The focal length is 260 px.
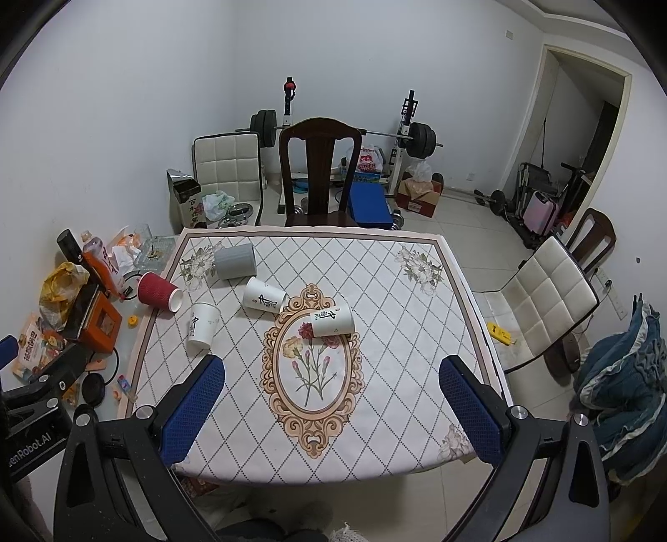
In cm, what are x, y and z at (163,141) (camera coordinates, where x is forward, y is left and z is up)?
(87.8, 78.6, 66.7)

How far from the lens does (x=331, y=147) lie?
3.926 ft

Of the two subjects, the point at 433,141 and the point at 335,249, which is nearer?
the point at 335,249

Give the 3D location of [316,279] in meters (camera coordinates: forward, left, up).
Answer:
(0.682, 0.039, 0.009)

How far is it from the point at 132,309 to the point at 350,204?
155.9cm

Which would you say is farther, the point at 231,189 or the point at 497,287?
the point at 497,287

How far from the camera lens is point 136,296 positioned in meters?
0.590

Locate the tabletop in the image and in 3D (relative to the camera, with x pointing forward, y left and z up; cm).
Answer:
(396, 375), at (52.3, -14.1, -20.1)

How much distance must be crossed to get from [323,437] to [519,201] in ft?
10.496

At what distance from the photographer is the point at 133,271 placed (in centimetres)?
63.9

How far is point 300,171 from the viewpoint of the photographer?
245.7 cm

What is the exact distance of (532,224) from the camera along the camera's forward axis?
2123mm

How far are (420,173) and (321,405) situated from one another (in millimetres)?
2137

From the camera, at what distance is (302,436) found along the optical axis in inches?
16.76

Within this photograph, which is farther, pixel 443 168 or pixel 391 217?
pixel 443 168

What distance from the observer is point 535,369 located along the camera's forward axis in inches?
48.40

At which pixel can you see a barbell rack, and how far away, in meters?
(410, 129), 1.838 meters

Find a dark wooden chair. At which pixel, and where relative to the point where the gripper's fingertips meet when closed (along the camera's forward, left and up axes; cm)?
(319, 167), offset (112.7, 6.5, 64.6)

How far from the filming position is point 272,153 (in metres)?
2.115

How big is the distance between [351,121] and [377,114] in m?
0.251
